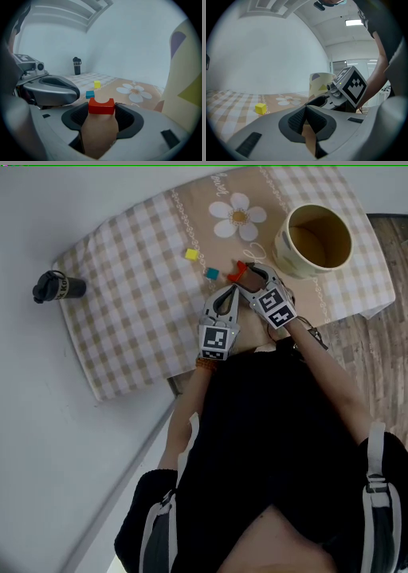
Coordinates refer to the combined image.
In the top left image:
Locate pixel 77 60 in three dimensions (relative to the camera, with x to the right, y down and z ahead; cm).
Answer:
(-27.3, -22.2, 49.7)

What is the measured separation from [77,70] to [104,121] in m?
0.56

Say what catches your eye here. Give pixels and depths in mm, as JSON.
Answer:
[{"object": "red notched block", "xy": [101, 106], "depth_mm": 106}, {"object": "yellow block", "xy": [97, 83], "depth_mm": 234}, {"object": "blue block", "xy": [90, 94], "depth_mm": 163}]

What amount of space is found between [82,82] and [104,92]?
180 mm

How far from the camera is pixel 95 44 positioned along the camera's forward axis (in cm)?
53.5

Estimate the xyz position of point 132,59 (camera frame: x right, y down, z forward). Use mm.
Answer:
(260, -165, 339)

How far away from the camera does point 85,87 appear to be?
24.4 cm

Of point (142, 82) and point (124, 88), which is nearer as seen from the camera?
point (124, 88)

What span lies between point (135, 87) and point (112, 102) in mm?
226

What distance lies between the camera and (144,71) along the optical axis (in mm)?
300

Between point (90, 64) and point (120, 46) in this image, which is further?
point (90, 64)

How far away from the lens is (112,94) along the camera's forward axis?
19.3 centimetres

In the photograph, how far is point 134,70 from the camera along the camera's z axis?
0.35 m

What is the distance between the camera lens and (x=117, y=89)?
8.90 inches

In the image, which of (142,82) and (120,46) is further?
(120,46)

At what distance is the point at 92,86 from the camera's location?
256 mm

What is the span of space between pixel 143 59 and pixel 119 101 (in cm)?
38.2

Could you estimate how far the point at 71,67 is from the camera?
23.13 inches
